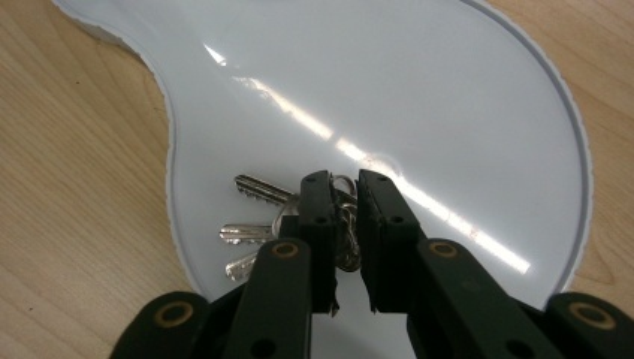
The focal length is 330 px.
Say the depth of the spot at pixel column 82, row 189. A rough figure will do.
Answer: 14 centimetres.
Is the spot at pixel column 627, row 196 at less than 34 centimetres from the camera?
Answer: Yes.
Can you tell if the spot at pixel column 304, row 81 is more than 6 centimetres away from the camera?
Answer: Yes.
How far back from the lens is the spot at pixel column 100, row 222? A rough figure will do.
Answer: 14 centimetres.
Could you check if the spot at pixel column 32, row 258 is closer to the camera than 7 centimetres?
Answer: No.
camera to the spot at pixel column 497, row 159 distance pls
A rough figure will do.
Answer: 13 centimetres.
